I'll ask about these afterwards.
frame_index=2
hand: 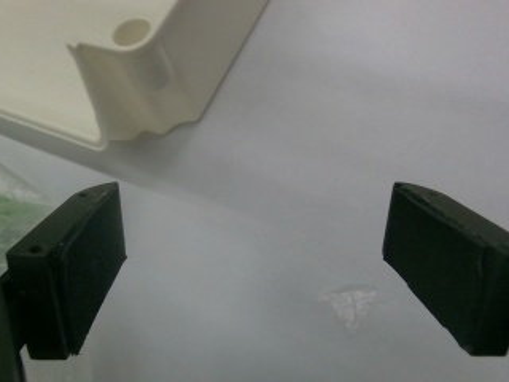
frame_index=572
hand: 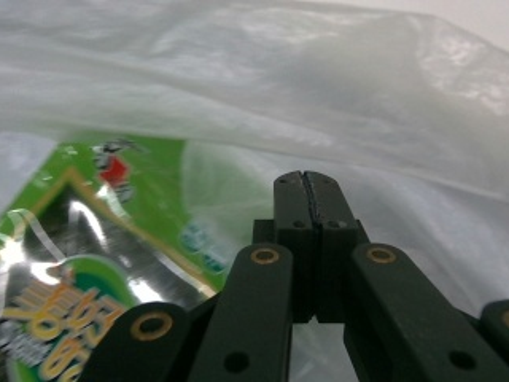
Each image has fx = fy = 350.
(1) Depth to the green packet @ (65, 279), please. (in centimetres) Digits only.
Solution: 12.6
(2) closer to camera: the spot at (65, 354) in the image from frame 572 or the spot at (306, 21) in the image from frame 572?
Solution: spot at (65, 354) in the image from frame 572
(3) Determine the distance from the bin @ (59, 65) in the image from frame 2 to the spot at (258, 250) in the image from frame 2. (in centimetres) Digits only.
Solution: 20.4
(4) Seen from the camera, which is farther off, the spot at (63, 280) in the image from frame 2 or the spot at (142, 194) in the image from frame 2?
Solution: spot at (142, 194) in the image from frame 2
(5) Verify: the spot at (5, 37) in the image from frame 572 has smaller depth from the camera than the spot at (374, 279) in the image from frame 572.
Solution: no
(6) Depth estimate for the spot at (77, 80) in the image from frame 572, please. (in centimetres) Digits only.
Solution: 17.5
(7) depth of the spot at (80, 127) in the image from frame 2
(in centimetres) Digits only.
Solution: 21.6
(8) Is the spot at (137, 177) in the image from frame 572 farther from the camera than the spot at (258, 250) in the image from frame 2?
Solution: no
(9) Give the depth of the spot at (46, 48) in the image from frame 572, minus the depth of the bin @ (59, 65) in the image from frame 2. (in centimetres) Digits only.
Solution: -5.5
